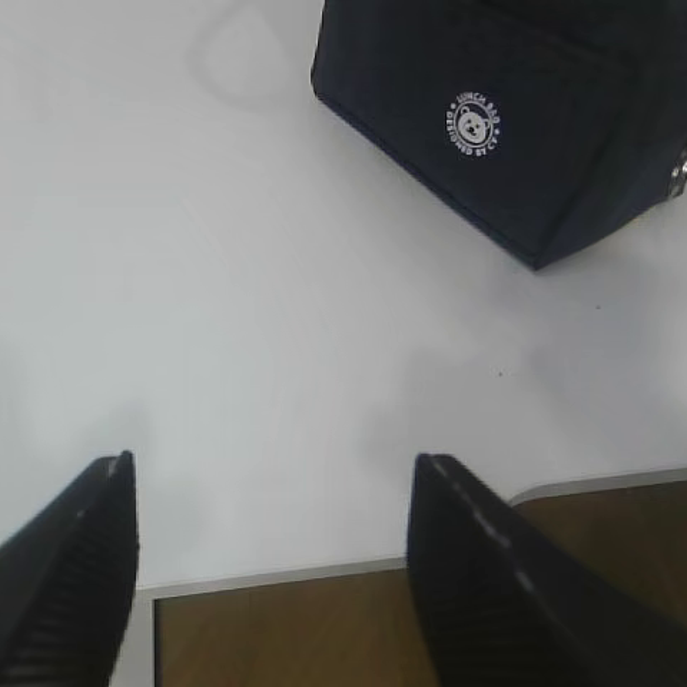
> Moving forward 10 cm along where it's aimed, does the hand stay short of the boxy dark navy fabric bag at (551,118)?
Yes.
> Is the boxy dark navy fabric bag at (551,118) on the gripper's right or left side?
Right.
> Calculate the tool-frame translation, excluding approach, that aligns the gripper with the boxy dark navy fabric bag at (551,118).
Right by 12.7 cm, then up by 4.3 cm.
